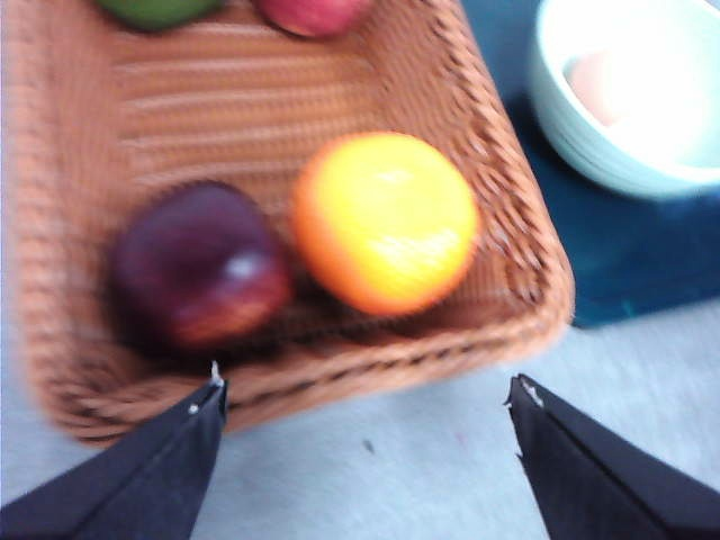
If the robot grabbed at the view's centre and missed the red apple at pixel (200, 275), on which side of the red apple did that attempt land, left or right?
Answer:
Right
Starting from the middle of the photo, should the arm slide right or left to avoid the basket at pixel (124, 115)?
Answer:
Right
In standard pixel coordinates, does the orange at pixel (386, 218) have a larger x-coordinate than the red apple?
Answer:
Yes
